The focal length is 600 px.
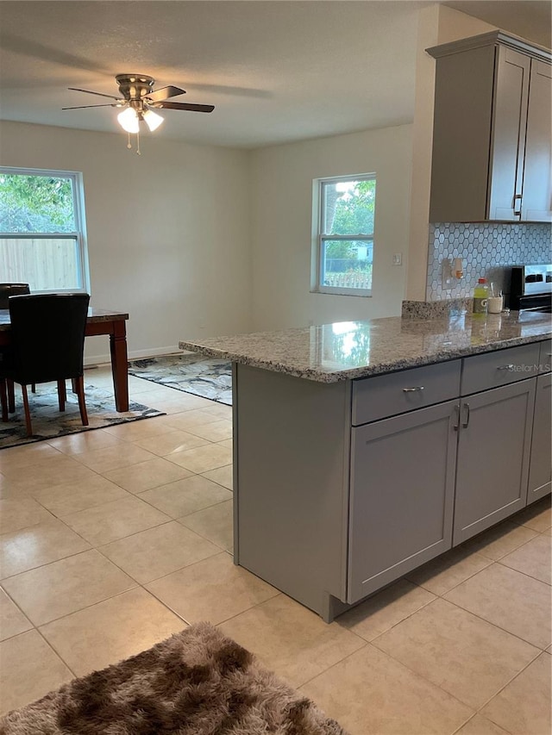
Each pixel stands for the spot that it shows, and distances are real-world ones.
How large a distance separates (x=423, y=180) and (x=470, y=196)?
29 centimetres

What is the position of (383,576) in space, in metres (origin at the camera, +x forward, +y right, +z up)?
(2.12, 0.38, -0.74)

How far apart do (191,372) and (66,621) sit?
4111 mm

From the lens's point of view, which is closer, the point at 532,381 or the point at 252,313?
the point at 532,381

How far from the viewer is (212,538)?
269 centimetres

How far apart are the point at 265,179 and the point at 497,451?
5.51 m

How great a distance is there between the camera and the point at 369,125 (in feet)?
18.8

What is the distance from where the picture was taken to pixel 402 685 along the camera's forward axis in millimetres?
1779

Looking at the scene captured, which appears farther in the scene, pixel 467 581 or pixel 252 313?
pixel 252 313

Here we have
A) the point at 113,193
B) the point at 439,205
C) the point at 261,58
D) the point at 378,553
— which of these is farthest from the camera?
the point at 113,193

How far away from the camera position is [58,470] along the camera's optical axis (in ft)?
11.5

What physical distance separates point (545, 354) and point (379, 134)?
12.8ft

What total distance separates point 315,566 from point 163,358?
5.02 m

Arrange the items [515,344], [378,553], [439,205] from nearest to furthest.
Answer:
[378,553]
[515,344]
[439,205]

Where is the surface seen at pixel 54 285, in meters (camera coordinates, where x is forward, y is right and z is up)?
(6.19, -2.29, 0.85)

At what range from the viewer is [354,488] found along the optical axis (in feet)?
6.38

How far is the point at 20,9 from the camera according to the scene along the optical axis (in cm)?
291

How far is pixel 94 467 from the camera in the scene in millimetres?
3537

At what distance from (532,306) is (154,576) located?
271cm

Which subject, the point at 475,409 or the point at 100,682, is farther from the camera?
the point at 475,409

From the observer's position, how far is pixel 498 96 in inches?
111

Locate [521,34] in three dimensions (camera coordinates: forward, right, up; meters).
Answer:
(3.39, 1.39, 1.89)

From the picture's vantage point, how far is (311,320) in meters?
6.98
